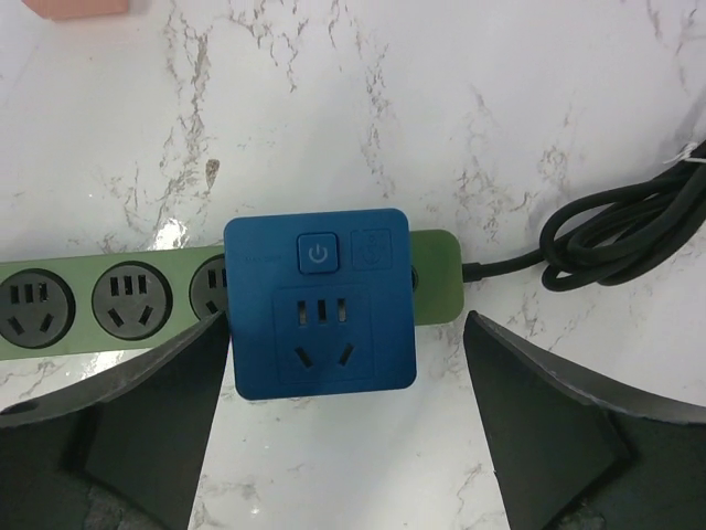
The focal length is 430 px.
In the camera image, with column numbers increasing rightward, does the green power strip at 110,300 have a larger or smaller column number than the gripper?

smaller

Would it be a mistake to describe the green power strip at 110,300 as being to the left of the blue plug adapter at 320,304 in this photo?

no

